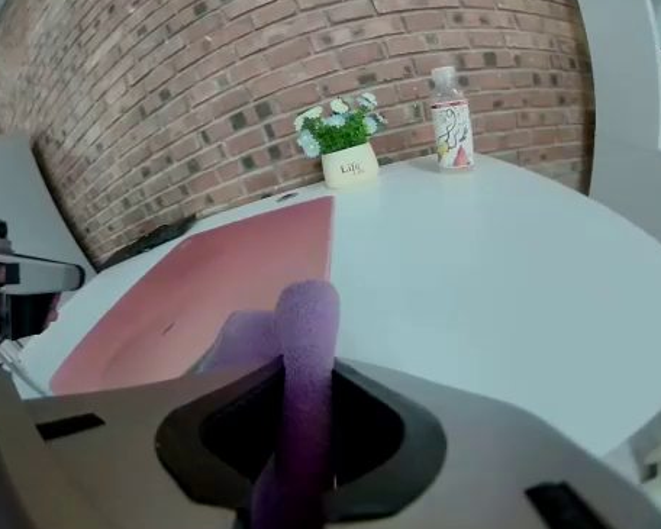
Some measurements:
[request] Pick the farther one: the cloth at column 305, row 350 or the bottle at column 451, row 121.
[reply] bottle
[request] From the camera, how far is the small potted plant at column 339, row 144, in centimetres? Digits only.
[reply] 41.5
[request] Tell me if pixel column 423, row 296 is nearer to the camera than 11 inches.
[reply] Yes.
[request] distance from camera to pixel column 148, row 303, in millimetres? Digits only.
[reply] 265
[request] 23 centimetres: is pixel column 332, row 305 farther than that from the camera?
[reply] No.
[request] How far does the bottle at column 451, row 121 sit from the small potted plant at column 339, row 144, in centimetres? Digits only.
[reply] 21.7
